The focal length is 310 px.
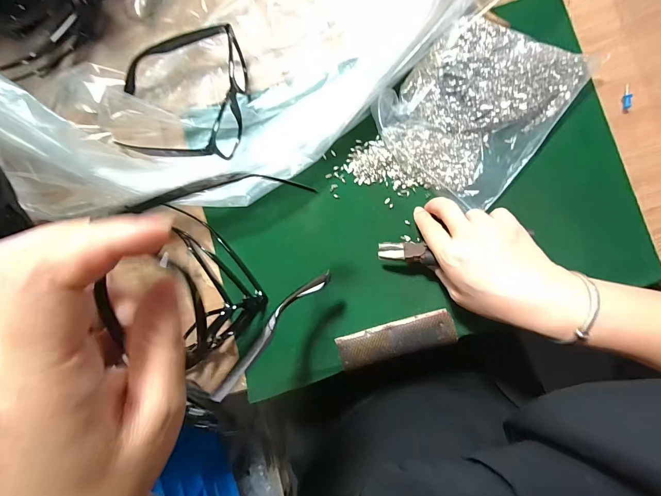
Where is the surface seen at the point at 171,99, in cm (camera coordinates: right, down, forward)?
(-18.7, -17.5, 36.8)

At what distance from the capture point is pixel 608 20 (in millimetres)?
314

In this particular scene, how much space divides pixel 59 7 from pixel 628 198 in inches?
25.09

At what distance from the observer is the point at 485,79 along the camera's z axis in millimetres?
301

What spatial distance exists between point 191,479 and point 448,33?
2.786 feet

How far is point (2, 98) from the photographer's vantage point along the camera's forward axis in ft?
0.826

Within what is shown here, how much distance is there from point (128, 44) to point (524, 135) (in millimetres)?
462

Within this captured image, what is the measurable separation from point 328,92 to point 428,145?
114mm

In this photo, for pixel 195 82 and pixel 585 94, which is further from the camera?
pixel 195 82

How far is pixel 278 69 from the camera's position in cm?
35.1

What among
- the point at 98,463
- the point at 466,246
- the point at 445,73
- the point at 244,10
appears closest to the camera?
the point at 98,463

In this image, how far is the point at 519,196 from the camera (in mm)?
315

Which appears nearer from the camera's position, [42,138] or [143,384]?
[143,384]

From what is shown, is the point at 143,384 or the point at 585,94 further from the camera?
the point at 585,94

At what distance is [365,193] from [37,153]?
30.4 centimetres

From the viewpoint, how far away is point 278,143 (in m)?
0.328

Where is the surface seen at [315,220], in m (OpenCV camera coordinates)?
(-0.016, -0.030, 0.339)

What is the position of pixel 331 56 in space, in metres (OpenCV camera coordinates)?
(0.001, -0.203, 0.333)

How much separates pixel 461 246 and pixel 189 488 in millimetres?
718

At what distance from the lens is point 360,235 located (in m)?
0.333

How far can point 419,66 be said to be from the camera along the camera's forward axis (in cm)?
30.7

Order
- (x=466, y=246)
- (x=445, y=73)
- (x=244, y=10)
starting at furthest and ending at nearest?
(x=244, y=10)
(x=445, y=73)
(x=466, y=246)

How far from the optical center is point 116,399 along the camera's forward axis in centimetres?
10.8
